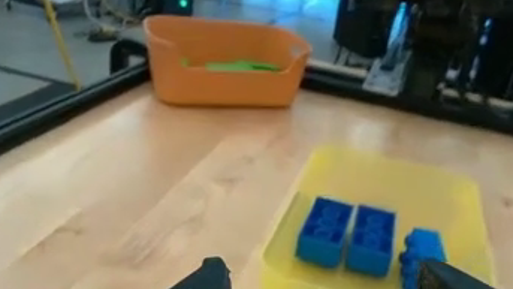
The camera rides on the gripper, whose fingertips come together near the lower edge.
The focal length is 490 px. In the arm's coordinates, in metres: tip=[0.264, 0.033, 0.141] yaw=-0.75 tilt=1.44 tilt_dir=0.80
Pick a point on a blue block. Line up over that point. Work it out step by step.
Blue block: at (322, 234)
Where the gripper would land: below the picture
Error right in the picture ~ 0.039 m
Error up in the picture ~ 0.214 m
Picture right, in the arm's axes = (cos(yaw), sin(yaw)) = (cos(-0.75), sin(-0.75)) = (0.732, -0.682)
Picture up, in the arm's axes = (-sin(yaw), cos(yaw)) = (0.682, 0.732)
Move = error right * picture right + error up * picture up = 0.039 * (0.732, -0.682) + 0.214 * (0.682, 0.732) = (0.174, 0.130) m
New position = tip + move = (0.264, 0.033) + (0.174, 0.130) = (0.438, 0.163) m
Distance to move = sqrt(0.174**2 + 0.130**2) = 0.217 m
Lined up to begin with (within 0.02 m)? 0.217 >= 0.02, so no
